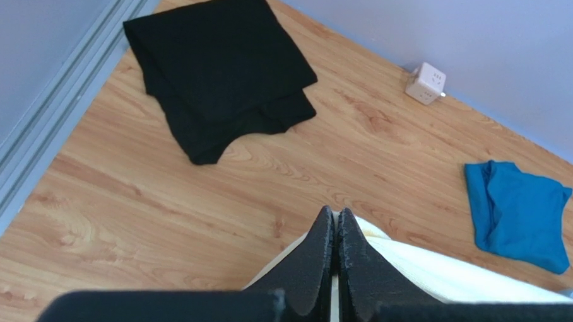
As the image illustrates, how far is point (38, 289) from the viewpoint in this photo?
1.760 feet

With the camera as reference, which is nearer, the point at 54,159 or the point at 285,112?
the point at 54,159

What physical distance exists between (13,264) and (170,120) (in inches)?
10.58

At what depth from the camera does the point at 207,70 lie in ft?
2.226

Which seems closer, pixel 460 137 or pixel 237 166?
pixel 237 166

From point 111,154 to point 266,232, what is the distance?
0.817 ft

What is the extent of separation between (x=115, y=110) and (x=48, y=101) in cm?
10.1

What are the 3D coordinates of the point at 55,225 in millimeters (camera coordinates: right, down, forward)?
(-294, 84, 565)

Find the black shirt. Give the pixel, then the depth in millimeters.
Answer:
(219, 65), 688 millimeters

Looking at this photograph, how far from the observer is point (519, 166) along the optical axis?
0.858 metres

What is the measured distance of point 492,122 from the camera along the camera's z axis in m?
0.878

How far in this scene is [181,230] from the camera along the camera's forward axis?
60.7cm

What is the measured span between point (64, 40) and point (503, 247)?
32.57 inches

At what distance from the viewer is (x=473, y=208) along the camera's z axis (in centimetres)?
77.2

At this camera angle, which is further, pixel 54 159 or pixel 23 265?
pixel 54 159

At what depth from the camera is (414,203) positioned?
0.741 metres

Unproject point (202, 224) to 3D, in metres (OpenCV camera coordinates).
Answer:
(-0.120, 0.093, 0.619)

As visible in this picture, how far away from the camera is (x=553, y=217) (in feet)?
2.666
